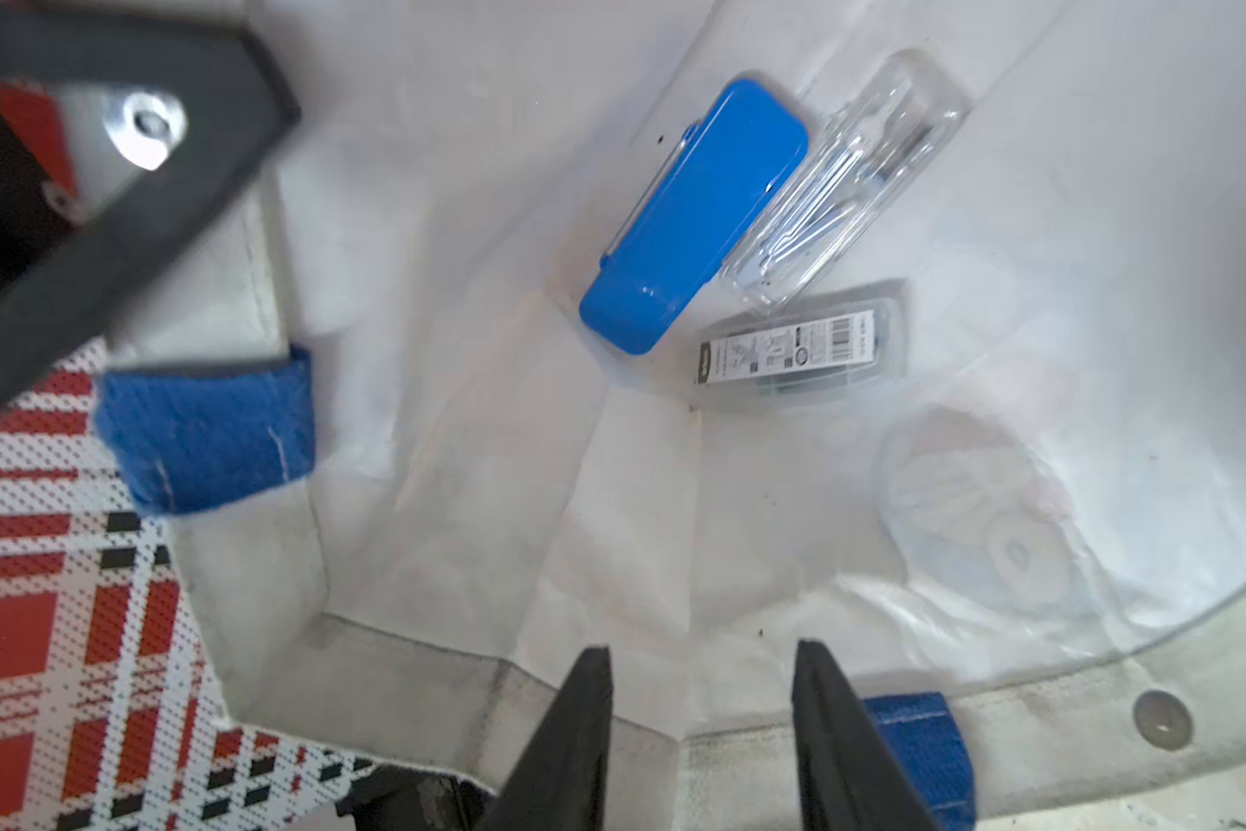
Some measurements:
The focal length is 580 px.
<question>Give me the width of the blue case at (x=744, y=147), please. Tell me briefly.</question>
<answer>Maybe 1.8 inches.</answer>
<question>Along whichever side is longest, how long is the blue case at (x=744, y=147)? Tell me briefly.</question>
<answer>5.5 inches, roughly.</answer>
<question>Estimate depth: the blue case at (x=744, y=147). Tell me briefly.</question>
<answer>I'd say 10.4 inches.</answer>
<question>distance from camera to the barcode label at (x=825, y=342)? Tell me briefly.</question>
<answer>11.1 inches from the camera.</answer>
